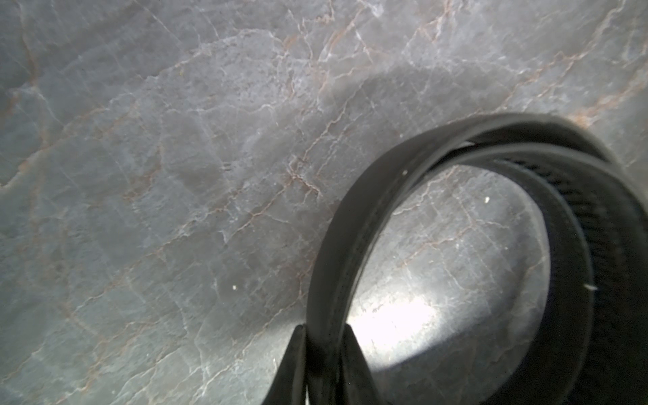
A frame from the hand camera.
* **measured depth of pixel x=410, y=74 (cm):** 11
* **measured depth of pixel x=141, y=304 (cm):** 10
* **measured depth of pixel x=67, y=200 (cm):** 10
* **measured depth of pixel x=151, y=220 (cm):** 10
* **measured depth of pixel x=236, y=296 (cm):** 11
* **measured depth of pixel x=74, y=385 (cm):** 10
